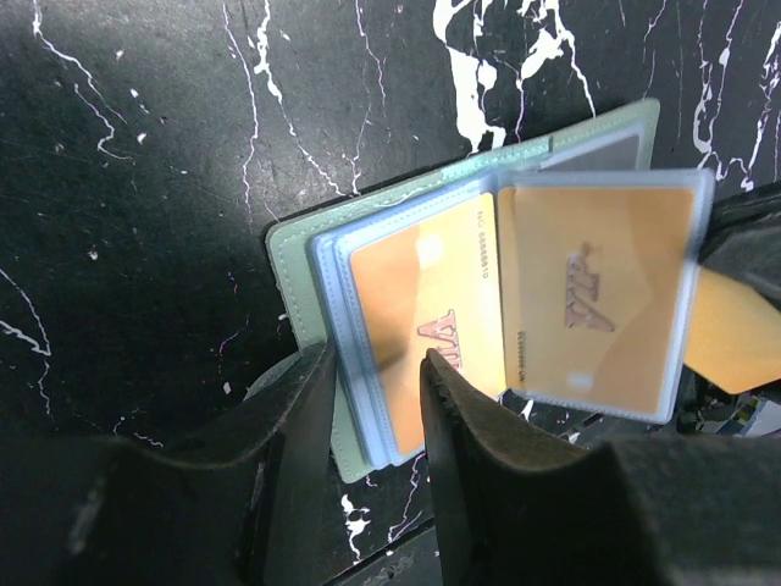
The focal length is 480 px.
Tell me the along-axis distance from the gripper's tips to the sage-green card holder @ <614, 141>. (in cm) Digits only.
8.3
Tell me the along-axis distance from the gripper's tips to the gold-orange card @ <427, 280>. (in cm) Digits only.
2.0
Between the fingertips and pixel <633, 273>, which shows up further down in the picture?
the fingertips
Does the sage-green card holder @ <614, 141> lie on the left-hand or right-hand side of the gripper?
right
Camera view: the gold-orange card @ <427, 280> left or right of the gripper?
right
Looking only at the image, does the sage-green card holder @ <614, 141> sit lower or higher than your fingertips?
higher
